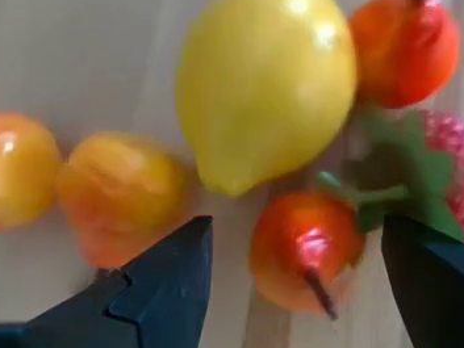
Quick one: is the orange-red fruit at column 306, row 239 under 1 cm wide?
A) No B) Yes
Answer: A) No
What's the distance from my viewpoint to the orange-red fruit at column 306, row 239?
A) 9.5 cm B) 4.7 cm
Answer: A) 9.5 cm
